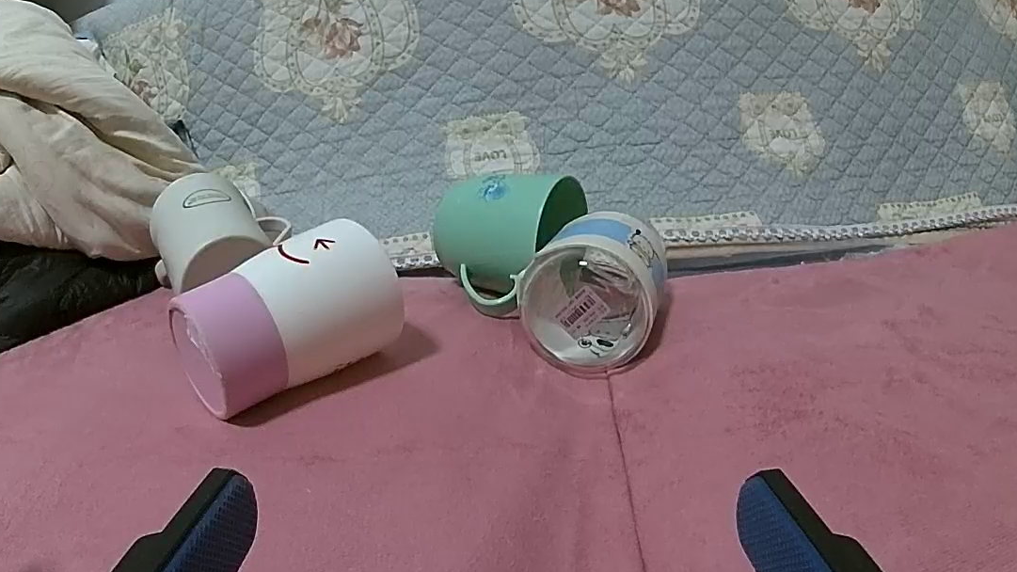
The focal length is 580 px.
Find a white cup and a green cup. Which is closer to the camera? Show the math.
White cup: pixel (312, 305), depth: about 26.7 cm
Green cup: pixel (500, 220), depth: about 38.3 cm
Comparison: 26.7 < 38.3
Closer to the camera: white cup
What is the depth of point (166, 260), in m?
0.359
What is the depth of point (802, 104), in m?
0.507
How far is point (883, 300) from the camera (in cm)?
33.1
